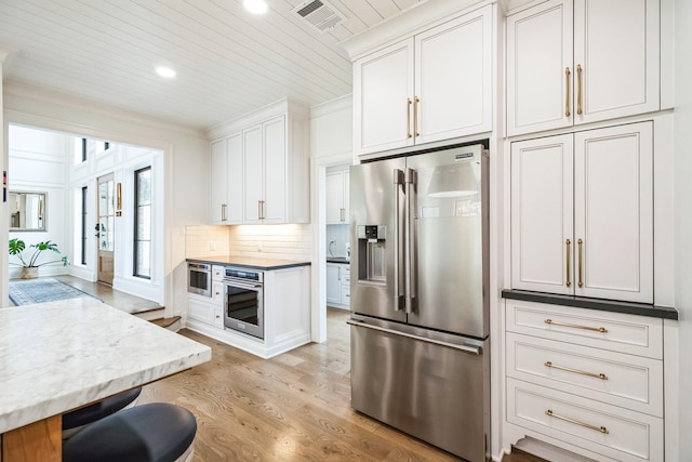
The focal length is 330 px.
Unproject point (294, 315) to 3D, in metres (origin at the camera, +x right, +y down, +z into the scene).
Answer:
(-0.59, 0.97, 3.83)

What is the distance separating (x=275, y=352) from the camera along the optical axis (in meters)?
3.56

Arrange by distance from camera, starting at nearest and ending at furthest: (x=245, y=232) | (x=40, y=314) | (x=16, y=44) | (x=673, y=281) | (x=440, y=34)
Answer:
(x=40, y=314) < (x=673, y=281) < (x=440, y=34) < (x=16, y=44) < (x=245, y=232)

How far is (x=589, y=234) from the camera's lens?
182 cm

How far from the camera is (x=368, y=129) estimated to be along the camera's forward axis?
249cm

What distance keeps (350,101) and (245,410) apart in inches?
121

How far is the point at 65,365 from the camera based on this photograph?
830mm

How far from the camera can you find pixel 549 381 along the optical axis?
1.88 metres

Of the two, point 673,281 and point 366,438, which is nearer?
point 673,281

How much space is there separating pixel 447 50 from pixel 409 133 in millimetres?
553

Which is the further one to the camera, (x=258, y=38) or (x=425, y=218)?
(x=258, y=38)

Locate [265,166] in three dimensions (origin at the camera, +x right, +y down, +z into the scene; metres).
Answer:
(-0.96, -0.77, 3.96)

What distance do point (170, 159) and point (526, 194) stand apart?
419 cm

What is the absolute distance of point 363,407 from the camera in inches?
94.3

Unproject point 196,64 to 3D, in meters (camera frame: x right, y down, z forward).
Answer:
(-1.29, -1.43, 2.86)

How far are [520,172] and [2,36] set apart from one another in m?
3.73

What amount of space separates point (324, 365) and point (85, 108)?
3746 millimetres

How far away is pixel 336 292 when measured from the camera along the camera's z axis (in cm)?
562

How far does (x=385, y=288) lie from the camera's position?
224cm

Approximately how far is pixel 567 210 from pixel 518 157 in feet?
1.35

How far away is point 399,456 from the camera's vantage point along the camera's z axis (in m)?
2.00

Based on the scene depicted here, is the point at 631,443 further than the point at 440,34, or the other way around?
the point at 440,34

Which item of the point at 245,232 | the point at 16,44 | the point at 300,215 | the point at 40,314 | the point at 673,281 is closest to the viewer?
the point at 40,314
